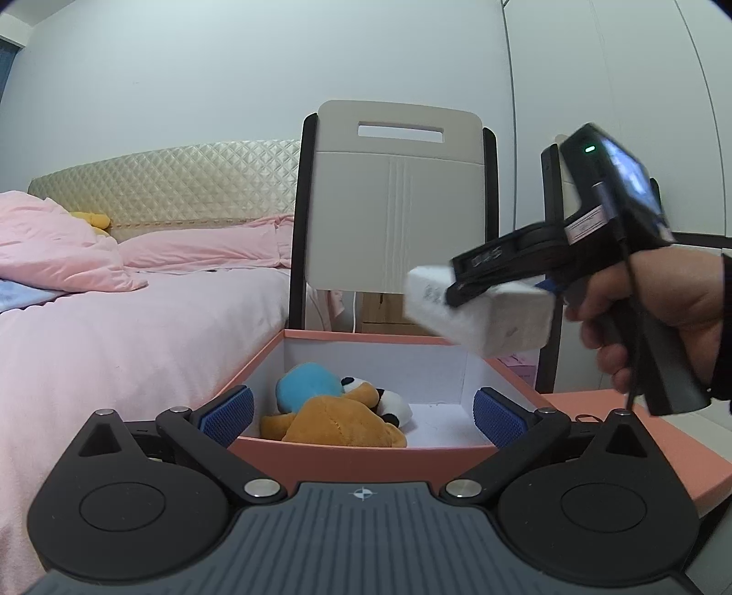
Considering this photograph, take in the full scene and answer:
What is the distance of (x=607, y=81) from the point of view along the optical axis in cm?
66.2

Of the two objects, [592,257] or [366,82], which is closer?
[592,257]

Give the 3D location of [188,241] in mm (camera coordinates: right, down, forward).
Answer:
(-521, -197, 924)

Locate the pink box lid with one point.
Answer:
(686, 453)

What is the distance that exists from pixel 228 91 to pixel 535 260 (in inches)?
61.92

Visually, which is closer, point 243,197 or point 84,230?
point 84,230

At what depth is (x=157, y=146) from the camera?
49.30 inches

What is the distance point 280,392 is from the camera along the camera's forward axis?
41.4 centimetres

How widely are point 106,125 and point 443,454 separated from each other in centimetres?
199.9

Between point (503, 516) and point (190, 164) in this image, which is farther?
point (190, 164)

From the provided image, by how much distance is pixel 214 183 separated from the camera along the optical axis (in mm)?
1222

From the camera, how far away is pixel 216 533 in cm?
4.5

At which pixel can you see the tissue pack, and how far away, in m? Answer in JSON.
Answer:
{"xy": [485, 316], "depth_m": 0.250}

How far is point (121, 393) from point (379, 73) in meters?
1.563

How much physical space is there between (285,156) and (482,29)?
3.995 feet

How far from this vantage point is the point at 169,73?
1.201 m

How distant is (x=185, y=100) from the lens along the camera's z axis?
1.232 meters

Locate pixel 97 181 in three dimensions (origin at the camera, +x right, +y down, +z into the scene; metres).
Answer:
(-1.247, -0.597, 1.174)

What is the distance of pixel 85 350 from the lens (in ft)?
0.673
